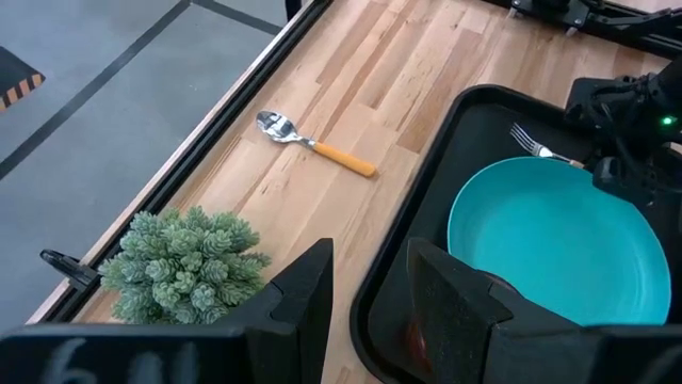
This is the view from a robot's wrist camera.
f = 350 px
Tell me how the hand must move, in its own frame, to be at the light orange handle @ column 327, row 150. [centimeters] left 3.4 centimeters, down 5.7 centimeters, forward 39.9 centimeters
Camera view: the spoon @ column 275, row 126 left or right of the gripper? left
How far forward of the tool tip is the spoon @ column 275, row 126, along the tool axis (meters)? 0.423 meters
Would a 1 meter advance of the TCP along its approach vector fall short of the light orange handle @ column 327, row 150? no
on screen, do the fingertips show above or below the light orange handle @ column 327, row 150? below
